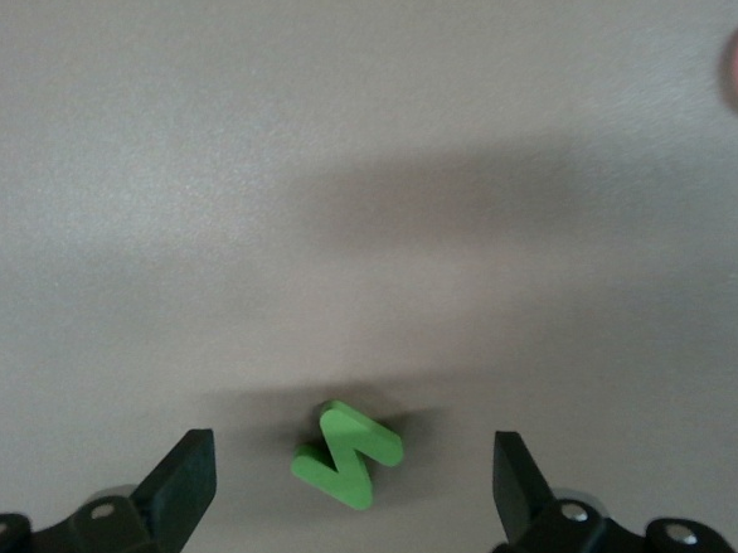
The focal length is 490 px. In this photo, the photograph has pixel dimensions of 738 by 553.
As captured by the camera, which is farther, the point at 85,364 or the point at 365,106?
the point at 85,364

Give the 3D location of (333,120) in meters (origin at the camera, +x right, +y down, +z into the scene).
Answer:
(-0.012, -0.051, 0.159)

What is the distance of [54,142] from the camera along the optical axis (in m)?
0.164

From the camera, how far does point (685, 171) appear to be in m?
0.156

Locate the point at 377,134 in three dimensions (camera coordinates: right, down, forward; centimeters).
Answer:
(0.3, -4.6, 15.9)

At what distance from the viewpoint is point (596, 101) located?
0.153 m

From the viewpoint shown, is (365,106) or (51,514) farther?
(51,514)

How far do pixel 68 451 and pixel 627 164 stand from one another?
0.734 feet

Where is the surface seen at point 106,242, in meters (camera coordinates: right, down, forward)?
(-0.090, -0.012, 0.170)

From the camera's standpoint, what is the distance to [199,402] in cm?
17.9

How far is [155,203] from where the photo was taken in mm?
166

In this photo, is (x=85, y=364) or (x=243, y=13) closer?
(x=243, y=13)

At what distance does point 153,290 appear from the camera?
0.172m

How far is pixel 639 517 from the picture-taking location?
0.586 ft

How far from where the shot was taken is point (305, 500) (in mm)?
184

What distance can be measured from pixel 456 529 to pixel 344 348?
0.271ft

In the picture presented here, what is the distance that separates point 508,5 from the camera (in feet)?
0.492

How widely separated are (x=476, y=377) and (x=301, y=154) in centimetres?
9.7

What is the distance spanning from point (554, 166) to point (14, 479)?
0.227 m

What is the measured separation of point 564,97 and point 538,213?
3.8 cm

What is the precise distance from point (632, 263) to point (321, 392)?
0.383 feet
